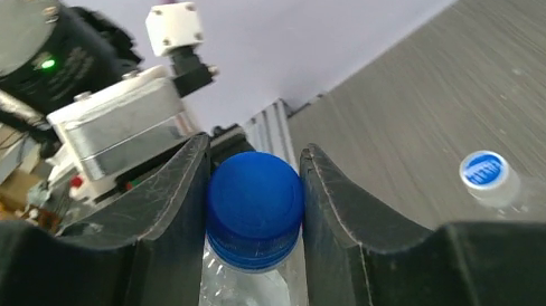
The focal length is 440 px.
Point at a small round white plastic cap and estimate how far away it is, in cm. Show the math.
Position in the image: (489, 178)
Opposite edges: (473, 195), (506, 162)
Apparent span = √((506 - 473)² + (195 - 162)²) = 47 px
Physical span ≈ 3.0 cm
Distance = focal length · physical span / apparent span = 440 · 3.0 / 47 = 28.1 cm
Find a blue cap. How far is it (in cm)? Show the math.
Position in the image: (255, 190)
Opposite edges: (253, 270), (257, 152)
Apparent span = √((257 - 253)² + (270 - 152)²) = 118 px
Physical span ≈ 3.4 cm
Distance = focal length · physical span / apparent span = 440 · 3.4 / 118 = 12.7 cm
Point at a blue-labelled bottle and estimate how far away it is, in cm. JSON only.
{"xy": [267, 259], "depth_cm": 12.4}
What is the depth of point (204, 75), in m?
0.174
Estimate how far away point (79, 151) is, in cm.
15.1
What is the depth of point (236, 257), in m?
0.124
